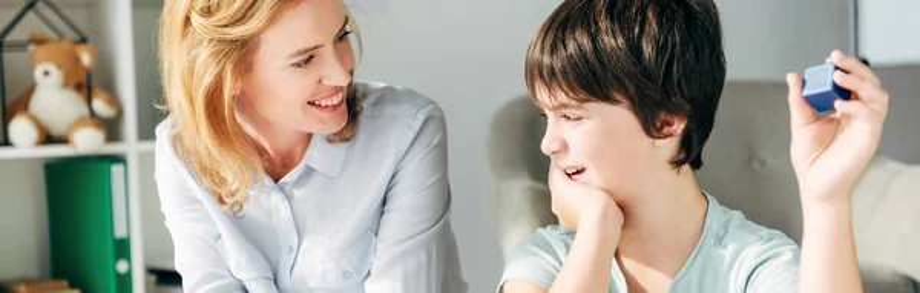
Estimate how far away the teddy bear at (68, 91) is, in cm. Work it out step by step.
Edges: (34, 32), (34, 146)
Real size ≈ 19.6 cm
Apparent size = 146 - 32 = 114 px
Focal length ≈ 1140 px
Depth = focal length · real size / apparent size = 1140 · 19.6 / 114 = 196.0 cm
